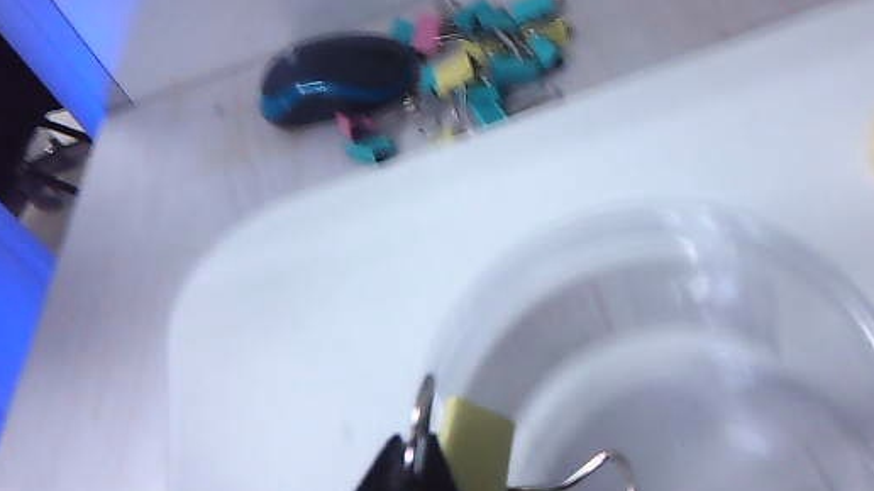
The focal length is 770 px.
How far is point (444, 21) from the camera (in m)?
0.490
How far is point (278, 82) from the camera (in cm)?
46.1
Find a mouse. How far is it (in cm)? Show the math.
Location: (351, 73)
Edges: (261, 91), (418, 60)
Size in the image = sqrt((418 - 261)^2 + (91 - 60)^2) = 160 px
True size: about 9.7 cm
Depth = focal length * true size / size in the image = 770 * 9.7 / 160 = 46.7 cm
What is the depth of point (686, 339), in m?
0.231
